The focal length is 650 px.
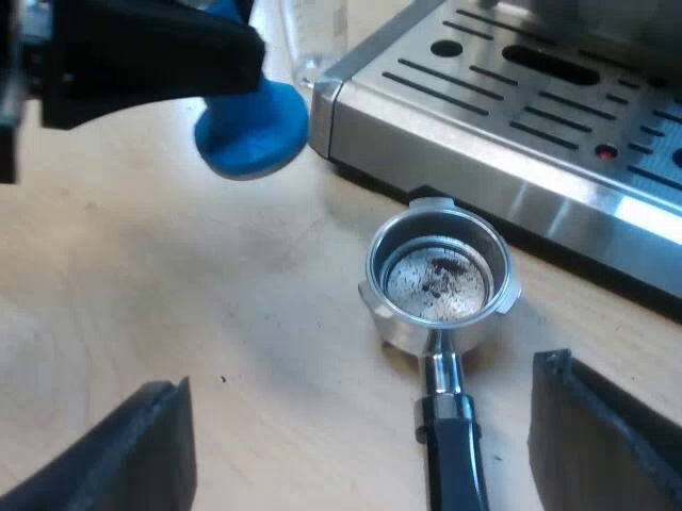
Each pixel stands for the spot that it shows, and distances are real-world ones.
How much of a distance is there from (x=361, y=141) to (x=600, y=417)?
28.9 cm

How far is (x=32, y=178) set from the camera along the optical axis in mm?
408

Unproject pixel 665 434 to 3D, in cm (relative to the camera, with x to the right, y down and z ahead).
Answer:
(3.9, 2.1, 8.2)

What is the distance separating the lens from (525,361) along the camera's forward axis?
30.7 cm

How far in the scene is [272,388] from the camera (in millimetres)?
304

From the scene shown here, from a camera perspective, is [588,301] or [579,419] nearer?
[579,419]

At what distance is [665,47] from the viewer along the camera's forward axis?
35.8cm

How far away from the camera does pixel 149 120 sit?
1.444 ft

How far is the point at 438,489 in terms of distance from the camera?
23.9 centimetres

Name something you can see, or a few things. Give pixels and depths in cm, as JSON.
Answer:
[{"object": "metal holder", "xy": [439, 279], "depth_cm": 28.4}]

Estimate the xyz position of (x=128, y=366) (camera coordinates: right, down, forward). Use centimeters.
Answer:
(-10.7, 4.8, 31.6)

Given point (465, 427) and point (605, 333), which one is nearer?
point (465, 427)

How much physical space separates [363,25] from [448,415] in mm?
354

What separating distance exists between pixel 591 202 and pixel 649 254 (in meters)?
0.034

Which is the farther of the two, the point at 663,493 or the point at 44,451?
the point at 44,451

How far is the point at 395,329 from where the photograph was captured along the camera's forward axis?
0.262m

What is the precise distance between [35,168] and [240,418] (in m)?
0.231

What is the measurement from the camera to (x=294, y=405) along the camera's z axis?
29.8cm
